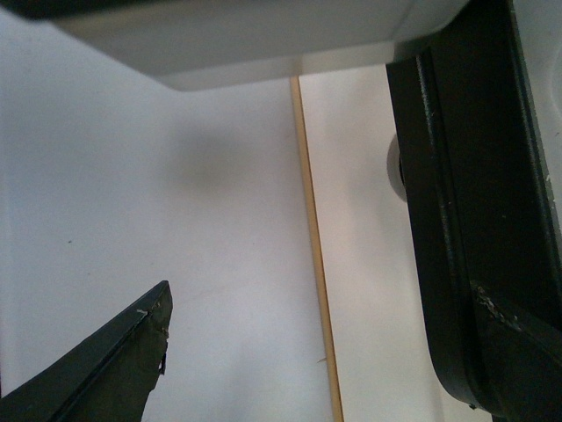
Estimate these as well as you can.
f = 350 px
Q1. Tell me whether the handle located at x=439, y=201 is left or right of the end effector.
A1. right

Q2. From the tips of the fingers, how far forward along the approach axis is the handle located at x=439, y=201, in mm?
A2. 8 millimeters

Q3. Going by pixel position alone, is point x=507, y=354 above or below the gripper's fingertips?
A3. below

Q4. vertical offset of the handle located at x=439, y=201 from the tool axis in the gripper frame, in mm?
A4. up: 26 millimeters

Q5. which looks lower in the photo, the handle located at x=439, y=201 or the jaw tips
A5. the jaw tips

